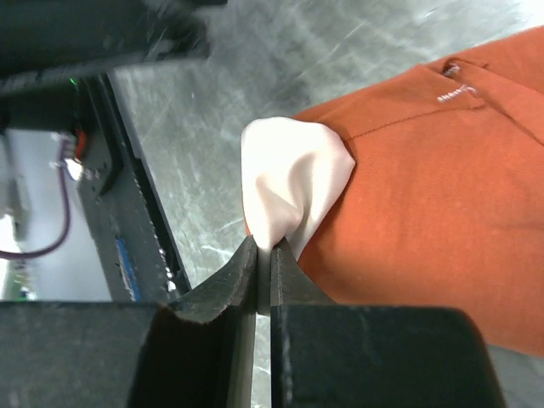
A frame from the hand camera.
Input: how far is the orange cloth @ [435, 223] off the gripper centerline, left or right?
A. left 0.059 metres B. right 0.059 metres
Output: B. right 0.059 metres
